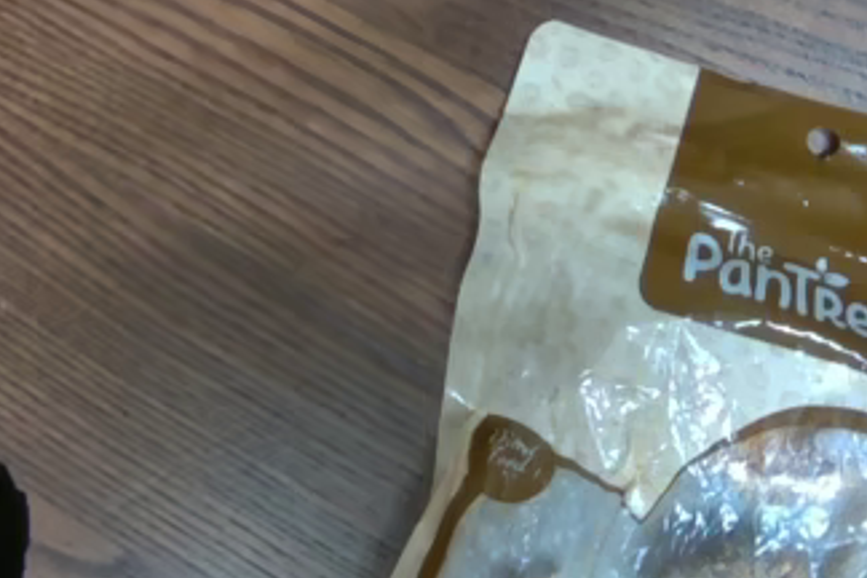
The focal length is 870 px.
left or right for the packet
Right
